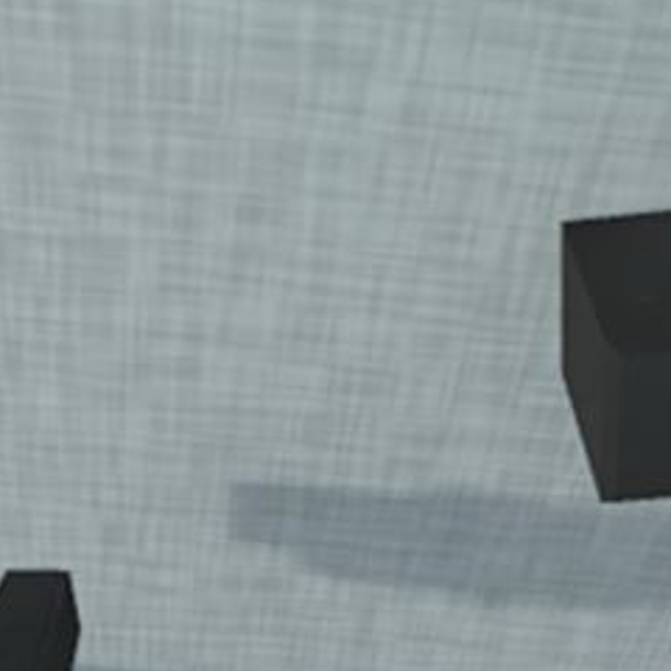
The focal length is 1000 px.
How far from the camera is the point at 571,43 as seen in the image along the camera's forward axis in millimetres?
107

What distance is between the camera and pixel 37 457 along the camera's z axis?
14.7cm

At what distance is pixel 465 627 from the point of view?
173 millimetres

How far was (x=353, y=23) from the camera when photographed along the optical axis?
0.105m

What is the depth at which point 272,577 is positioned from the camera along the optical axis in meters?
0.164

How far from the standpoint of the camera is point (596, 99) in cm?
11.1
